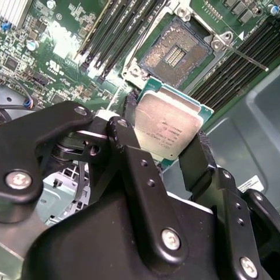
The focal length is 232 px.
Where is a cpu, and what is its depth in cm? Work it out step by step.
Position in the image: (168, 128)
Edges: (135, 106), (192, 138)
Apparent size = √((192 − 135)² + (138 − 106)²) = 65 px
Actual size ≈ 4.2 cm
Depth = focal length × actual size ÷ apparent size = 232 × 4.2 ÷ 65 = 15.0 cm
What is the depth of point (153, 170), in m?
0.087
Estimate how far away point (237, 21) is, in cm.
21.7
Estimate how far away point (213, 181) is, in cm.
11.6
